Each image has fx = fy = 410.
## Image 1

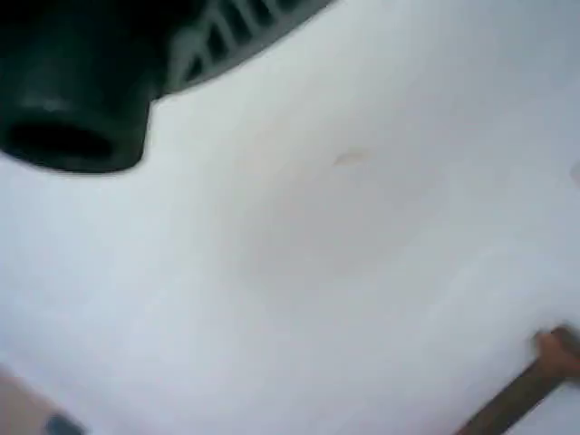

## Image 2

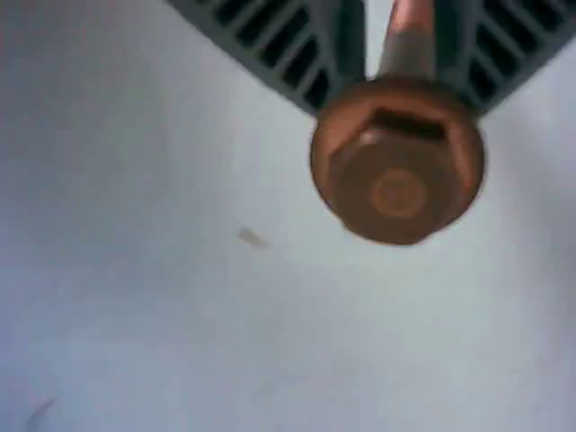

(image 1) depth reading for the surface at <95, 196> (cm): 25
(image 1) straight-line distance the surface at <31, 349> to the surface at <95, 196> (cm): 9
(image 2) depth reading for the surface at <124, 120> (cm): 19
